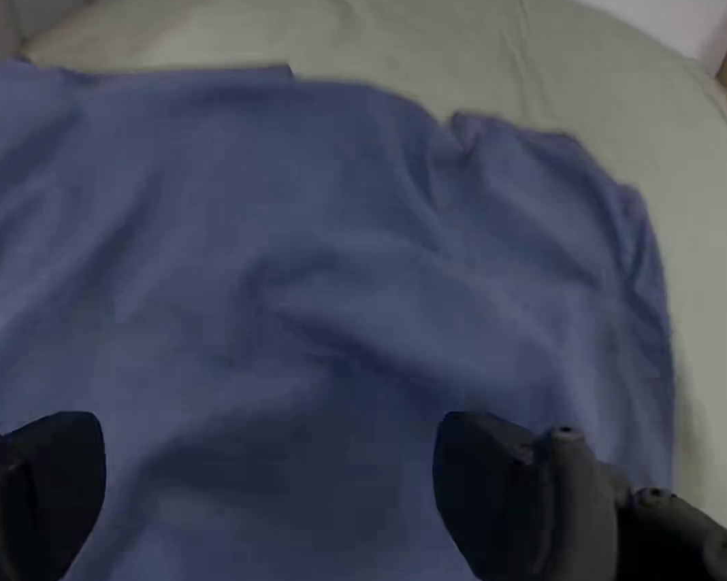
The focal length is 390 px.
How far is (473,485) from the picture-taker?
0.286 feet

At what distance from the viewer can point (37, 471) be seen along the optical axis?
5.3 centimetres

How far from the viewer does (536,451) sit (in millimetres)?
78

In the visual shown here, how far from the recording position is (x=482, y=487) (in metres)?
0.083

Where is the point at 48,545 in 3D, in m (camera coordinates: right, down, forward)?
(-0.058, 0.055, 0.049)

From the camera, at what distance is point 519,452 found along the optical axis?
7.7 centimetres

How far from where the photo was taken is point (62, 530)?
0.056 metres

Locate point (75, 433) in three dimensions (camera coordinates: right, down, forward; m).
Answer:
(-0.067, 0.037, 0.072)

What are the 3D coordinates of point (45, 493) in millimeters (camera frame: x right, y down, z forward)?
(-61, 45, 54)

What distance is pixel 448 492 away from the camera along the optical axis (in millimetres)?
97

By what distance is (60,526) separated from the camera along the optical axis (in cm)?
5.6

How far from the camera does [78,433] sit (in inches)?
2.90
